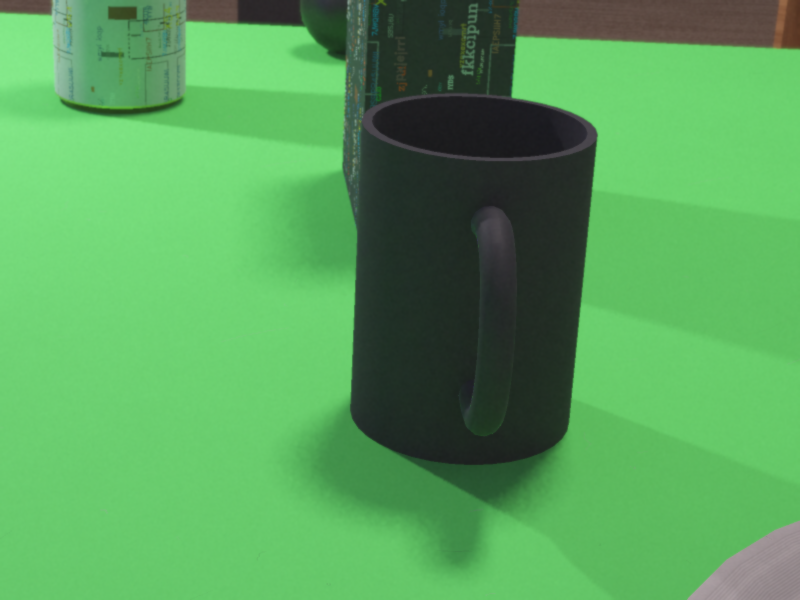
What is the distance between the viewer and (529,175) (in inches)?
17.24

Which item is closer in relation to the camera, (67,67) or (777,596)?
(777,596)

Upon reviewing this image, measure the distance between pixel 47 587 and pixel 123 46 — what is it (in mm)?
423

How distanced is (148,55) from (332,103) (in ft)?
0.33

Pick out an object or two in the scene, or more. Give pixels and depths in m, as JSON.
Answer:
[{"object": "mug", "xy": [439, 275], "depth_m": 0.448}]

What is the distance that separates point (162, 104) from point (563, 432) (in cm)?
37.5

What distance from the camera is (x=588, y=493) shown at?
18.01 inches

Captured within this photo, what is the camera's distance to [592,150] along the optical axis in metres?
0.46

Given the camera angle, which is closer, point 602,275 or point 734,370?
point 734,370

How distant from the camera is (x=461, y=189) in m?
0.44

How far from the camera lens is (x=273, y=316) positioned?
565mm

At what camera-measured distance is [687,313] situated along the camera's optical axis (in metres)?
0.59

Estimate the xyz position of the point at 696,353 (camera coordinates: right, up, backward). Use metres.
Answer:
(0.103, -0.019, -0.553)

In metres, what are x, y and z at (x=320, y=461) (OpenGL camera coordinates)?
(-0.023, -0.047, -0.467)

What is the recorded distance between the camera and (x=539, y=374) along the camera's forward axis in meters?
0.47

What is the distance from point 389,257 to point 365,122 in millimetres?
41

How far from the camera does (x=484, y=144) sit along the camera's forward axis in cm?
50.0
